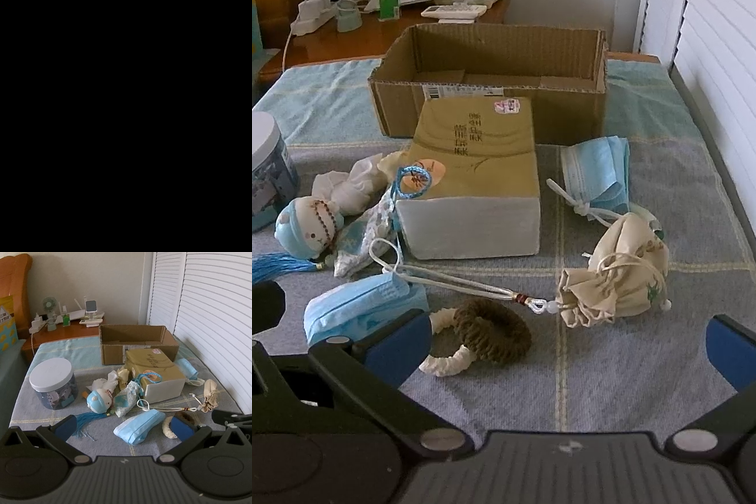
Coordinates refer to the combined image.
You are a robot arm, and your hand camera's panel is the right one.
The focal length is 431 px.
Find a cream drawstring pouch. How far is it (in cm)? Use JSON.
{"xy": [619, 279], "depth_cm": 23.9}
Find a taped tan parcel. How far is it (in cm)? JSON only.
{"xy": [476, 179], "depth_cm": 27.5}
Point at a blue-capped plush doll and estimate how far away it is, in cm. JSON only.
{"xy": [306, 225], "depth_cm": 26.9}
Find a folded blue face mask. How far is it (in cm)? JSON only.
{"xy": [362, 304], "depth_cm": 22.9}
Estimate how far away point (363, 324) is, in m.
0.236
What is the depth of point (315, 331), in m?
0.219
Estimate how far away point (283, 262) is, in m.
0.286
